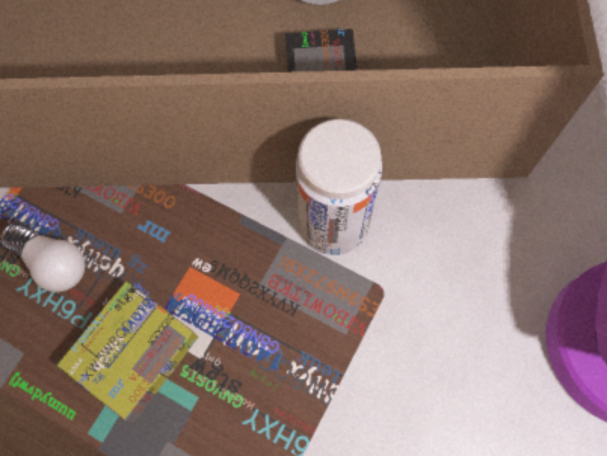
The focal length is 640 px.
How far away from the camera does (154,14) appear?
66.3 cm

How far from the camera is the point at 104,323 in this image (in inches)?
20.76

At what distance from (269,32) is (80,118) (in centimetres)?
24.8

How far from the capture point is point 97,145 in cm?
52.3

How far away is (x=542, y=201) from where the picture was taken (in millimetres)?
588

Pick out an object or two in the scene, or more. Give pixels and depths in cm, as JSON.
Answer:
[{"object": "jar", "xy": [337, 184], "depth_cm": 44.1}, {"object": "box", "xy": [129, 352], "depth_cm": 51.9}]

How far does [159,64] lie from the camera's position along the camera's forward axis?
25.26 inches

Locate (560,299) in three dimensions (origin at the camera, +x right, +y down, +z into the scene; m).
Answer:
(0.212, 0.059, 0.530)

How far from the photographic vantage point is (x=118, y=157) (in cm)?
54.4

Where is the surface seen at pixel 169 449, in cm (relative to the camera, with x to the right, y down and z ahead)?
(-10.8, 17.8, 52.0)

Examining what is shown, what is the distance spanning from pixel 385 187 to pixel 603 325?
221 millimetres

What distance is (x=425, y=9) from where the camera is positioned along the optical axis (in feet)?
2.161

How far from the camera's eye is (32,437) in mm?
1427
